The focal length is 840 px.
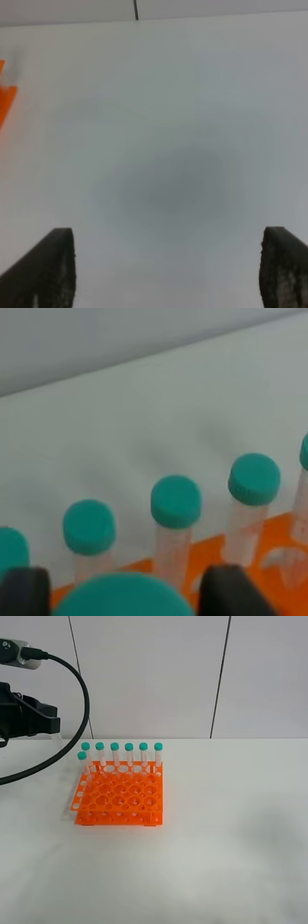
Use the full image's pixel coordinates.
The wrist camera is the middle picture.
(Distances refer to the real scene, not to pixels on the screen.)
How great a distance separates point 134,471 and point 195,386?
0.08m

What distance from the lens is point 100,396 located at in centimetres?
51.3

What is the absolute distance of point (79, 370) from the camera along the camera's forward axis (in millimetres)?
539

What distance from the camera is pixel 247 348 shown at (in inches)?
21.68

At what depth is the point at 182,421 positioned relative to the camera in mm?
504

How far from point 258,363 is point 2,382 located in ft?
0.54

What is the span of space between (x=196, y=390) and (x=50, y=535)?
0.457 feet

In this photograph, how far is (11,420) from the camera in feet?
1.63

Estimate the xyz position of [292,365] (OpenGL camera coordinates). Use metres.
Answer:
(0.088, 0.062, -0.539)

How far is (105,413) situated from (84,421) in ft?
0.05

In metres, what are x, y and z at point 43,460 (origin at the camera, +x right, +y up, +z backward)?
(-0.064, 0.001, -0.479)

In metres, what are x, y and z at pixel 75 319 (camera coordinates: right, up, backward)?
(-0.047, 0.086, -0.499)

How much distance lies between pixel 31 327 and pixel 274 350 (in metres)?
0.16

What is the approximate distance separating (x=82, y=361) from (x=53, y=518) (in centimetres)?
12.4

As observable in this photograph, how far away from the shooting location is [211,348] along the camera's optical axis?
1.791ft

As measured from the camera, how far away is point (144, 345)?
1.795ft

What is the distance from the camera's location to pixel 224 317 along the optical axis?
55.8 centimetres

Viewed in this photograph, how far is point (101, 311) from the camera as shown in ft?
1.65
